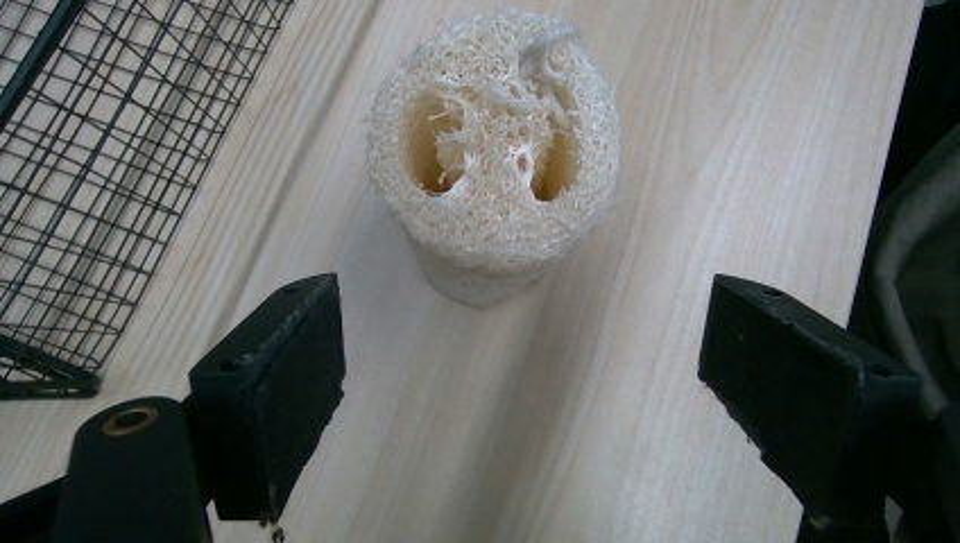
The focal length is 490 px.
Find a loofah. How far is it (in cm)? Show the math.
Pixel: (494, 159)
Edges: (431, 42), (562, 254)
Span in the image = sqrt((562 - 431)**2 + (254 - 42)**2) = 249 px
Physical span ~ 5.9 cm
Distance from the camera = focal length * physical span / span in the image = 490 * 5.9 / 249 = 11.6 cm
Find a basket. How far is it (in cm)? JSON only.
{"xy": [78, 170], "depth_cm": 20.7}
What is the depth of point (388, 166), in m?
0.12
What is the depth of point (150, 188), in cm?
19.9
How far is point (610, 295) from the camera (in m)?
0.18
